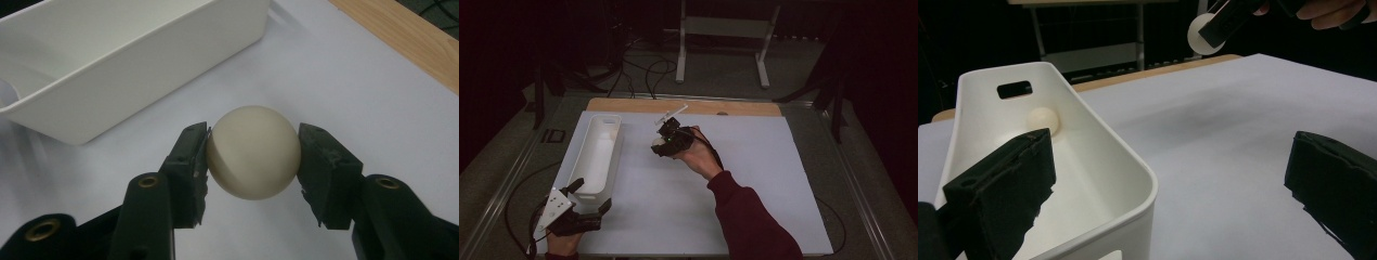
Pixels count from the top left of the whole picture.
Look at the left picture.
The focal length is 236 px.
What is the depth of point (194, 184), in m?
0.076
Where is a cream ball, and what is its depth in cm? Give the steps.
Position in the image: (254, 142)
Endpoints: (208, 152), (300, 152)
Span in the image = 300 - 208 = 92 px
Real span: about 3.7 cm
Distance from the camera = focal length * real span / span in the image = 236 * 3.7 / 92 = 9.5 cm
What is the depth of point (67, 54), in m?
0.258
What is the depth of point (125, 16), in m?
0.263
